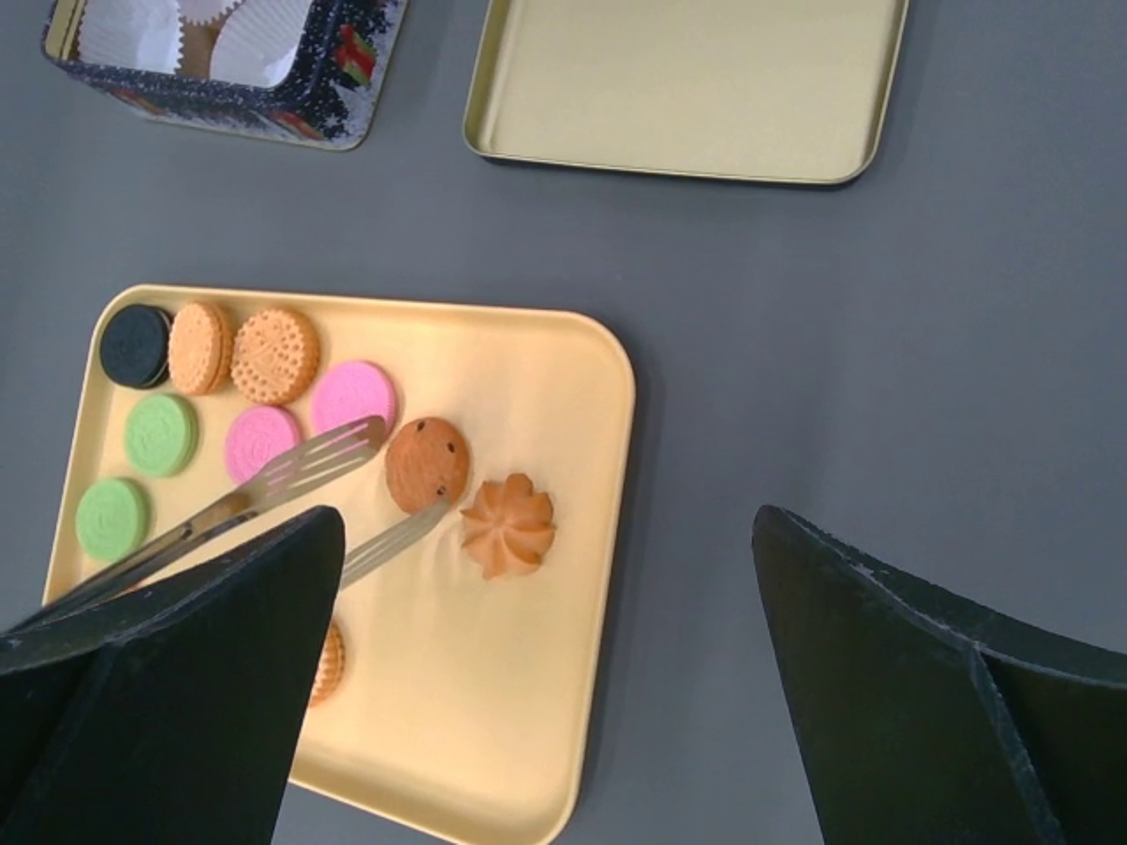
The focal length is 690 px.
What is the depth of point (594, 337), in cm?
29.0
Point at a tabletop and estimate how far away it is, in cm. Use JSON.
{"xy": [846, 352], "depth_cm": 26.2}
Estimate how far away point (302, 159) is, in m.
0.358
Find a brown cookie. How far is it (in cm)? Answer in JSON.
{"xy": [428, 462], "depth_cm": 30.4}
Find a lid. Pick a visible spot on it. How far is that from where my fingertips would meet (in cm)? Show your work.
Where the fingertips would meet: pixel (545, 522), depth ≈ 14.9 cm
Lid: pixel (687, 80), depth ≈ 29.3 cm
Ahead = object depth − fingertip depth = 29.3 − 14.9 = 14.4 cm
Right of the fingertips ≈ 5.7 cm
Down from the fingertips ≈ -16.9 cm
Distance = √(ahead² + right² + down²) = √(14.4² + 5.7² + (-16.9)²) = 22.9 cm
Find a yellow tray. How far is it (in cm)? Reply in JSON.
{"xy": [546, 705], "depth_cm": 28.3}
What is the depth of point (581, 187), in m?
0.305
